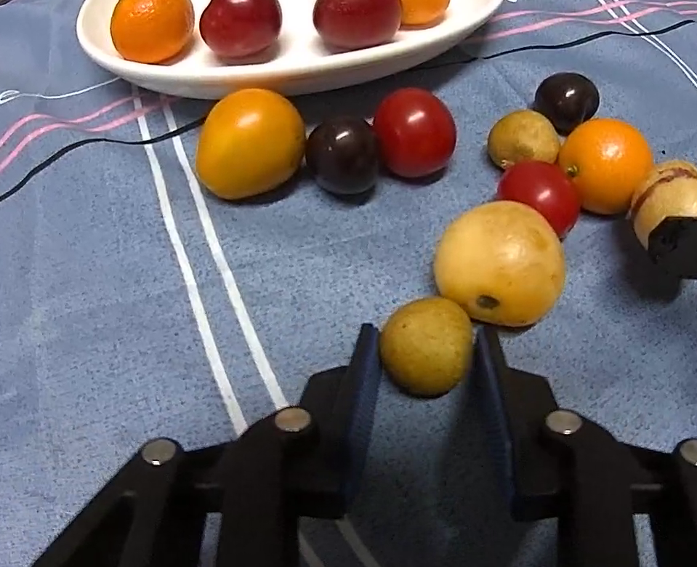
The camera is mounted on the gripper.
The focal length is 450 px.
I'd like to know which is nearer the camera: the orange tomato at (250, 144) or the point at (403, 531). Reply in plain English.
The point at (403, 531) is closer to the camera.
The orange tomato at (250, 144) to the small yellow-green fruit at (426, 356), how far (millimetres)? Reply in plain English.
Close to 87 mm.
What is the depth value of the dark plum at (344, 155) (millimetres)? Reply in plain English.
Close to 142 mm.
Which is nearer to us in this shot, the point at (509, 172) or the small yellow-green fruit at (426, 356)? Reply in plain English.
The nearer one is the small yellow-green fruit at (426, 356).
